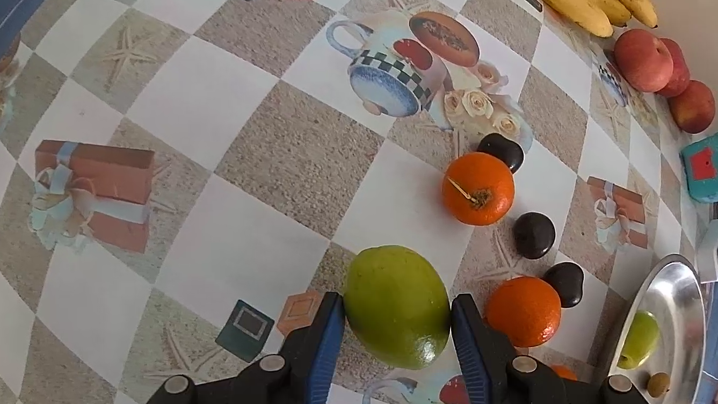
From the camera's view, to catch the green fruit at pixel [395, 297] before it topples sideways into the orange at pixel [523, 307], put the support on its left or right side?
right
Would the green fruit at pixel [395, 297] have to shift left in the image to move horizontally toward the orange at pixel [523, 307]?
no
